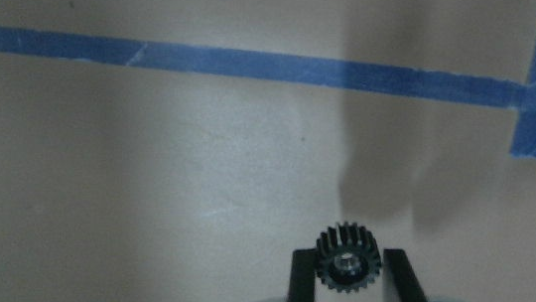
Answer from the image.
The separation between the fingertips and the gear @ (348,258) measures 1cm.
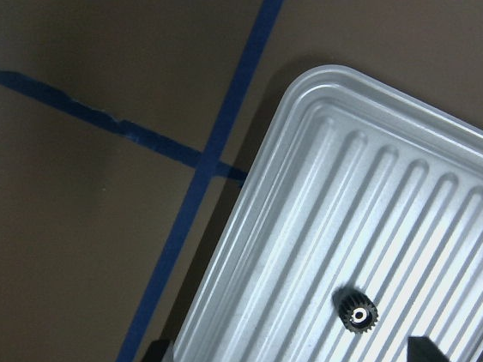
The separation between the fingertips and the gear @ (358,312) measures 9cm.
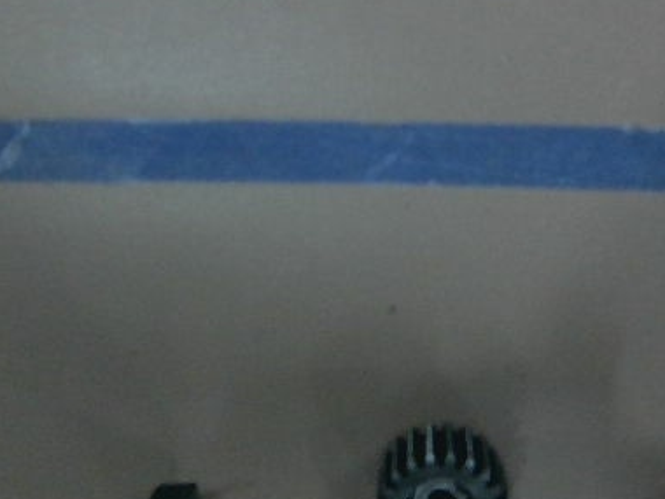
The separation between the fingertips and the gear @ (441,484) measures 3cm.
